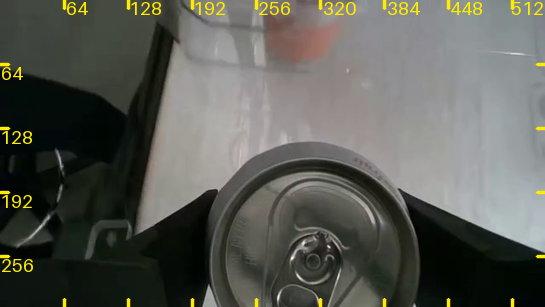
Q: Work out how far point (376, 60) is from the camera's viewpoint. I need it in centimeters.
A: It's about 27.9 centimeters away.
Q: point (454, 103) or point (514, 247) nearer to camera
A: Point (514, 247) is closer to the camera.
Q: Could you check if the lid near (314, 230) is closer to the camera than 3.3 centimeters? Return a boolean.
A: False
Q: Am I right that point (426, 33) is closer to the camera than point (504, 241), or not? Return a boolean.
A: False
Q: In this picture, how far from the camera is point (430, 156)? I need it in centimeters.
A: Around 25.8 centimeters.
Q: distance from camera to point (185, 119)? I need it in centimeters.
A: The depth is 26.9 centimeters.
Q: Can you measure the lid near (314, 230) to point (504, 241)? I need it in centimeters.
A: Roughly 4.5 centimeters.
